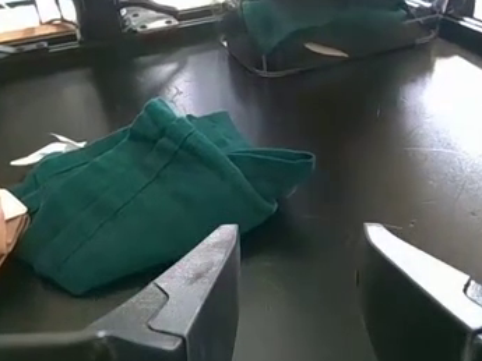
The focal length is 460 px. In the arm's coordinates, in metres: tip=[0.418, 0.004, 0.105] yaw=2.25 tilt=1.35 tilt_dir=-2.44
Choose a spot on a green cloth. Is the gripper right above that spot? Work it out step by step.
Green cloth: pixel (329, 17)
Spot straight below the gripper: below the picture
Error right in the picture ≈ 0.050 m
Error up in the picture ≈ 0.363 m
Picture right, in the arm's axes = (cos(yaw), sin(yaw)) = (cos(2.25), sin(2.25)) = (-0.628, 0.778)
Picture up, in the arm's axes = (-sin(yaw), cos(yaw)) = (-0.778, -0.628)
Move = error right * picture right + error up * picture up = 0.050 * (-0.628, 0.778) + 0.363 * (-0.778, -0.628) = (-0.314, -0.189) m
New position = tip + move = (0.418, 0.004) + (-0.314, -0.189) = (0.104, -0.185) m
Distance to move = sqrt((-0.314)^2 + (-0.189)^2) = 0.366 m
Lined up (within 0.02 m)? 0.366 >= 0.02, so no
